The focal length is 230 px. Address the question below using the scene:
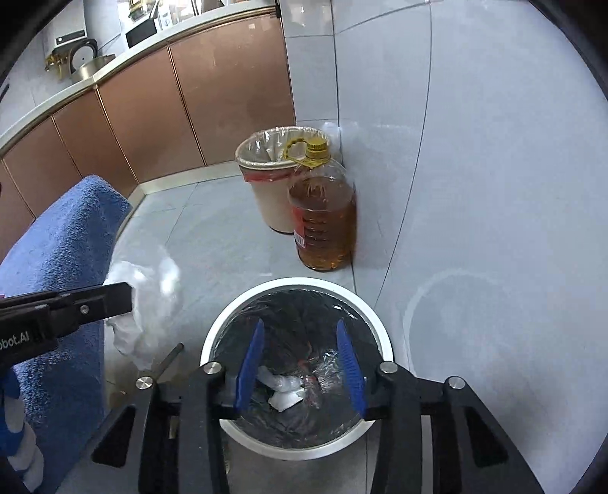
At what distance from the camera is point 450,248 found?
0.455 ft

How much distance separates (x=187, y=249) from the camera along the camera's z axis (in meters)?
0.788

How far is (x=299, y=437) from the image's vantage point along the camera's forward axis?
23.6 cm

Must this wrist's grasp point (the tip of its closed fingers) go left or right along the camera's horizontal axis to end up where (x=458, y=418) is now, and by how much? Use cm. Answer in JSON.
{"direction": "right", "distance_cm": 4.9}

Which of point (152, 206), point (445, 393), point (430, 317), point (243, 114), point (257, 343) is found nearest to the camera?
point (445, 393)

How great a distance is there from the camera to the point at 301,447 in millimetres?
207

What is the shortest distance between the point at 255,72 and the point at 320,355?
0.944m

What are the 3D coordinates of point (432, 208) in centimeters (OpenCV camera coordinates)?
(10.6, -4.5, 16.1)

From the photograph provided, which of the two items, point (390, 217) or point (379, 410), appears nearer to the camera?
point (379, 410)

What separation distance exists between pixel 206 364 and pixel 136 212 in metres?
1.273

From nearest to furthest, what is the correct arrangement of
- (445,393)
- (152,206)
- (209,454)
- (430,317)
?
1. (209,454)
2. (445,393)
3. (430,317)
4. (152,206)

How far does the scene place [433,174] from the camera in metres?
0.149

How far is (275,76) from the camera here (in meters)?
0.664

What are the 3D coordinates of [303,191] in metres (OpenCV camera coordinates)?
(0.007, -0.172, 0.532)

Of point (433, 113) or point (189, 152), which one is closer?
point (433, 113)

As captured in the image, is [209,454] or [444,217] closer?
[209,454]

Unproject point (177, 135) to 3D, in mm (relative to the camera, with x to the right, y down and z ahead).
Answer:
(-556, -585, 834)

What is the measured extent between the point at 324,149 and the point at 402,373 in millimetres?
455

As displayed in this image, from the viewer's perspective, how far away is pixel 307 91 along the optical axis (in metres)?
0.584

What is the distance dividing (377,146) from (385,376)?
311mm

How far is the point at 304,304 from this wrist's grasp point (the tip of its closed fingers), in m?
0.238

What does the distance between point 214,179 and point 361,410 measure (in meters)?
1.181

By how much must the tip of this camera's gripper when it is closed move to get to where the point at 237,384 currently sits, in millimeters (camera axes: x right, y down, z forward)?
(-23, 6, -56)

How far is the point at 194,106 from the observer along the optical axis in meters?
0.731

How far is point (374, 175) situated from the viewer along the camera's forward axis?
335 millimetres

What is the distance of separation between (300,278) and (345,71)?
0.485m

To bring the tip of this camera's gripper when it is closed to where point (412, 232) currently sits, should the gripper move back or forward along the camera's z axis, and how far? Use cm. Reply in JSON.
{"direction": "forward", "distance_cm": 7.9}
